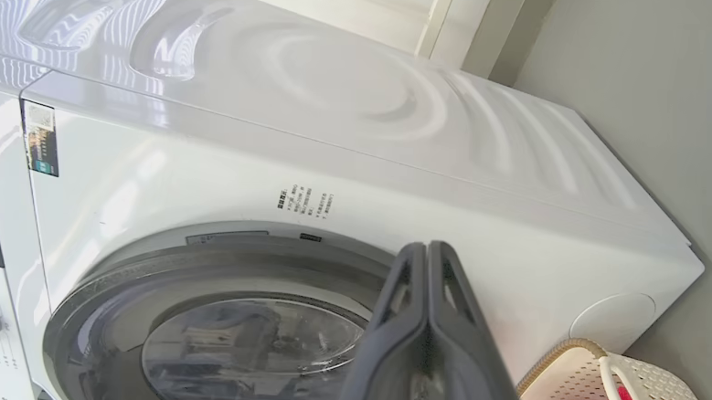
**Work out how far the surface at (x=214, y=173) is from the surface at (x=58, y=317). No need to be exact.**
Around 22 centimeters.

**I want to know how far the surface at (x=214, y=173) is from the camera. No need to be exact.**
Depth: 43 centimeters.

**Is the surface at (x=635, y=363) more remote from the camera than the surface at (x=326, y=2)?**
No

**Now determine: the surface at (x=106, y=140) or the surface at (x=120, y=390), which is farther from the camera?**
The surface at (x=120, y=390).

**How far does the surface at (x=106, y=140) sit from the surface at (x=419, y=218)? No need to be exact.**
That's roughly 29 centimeters.

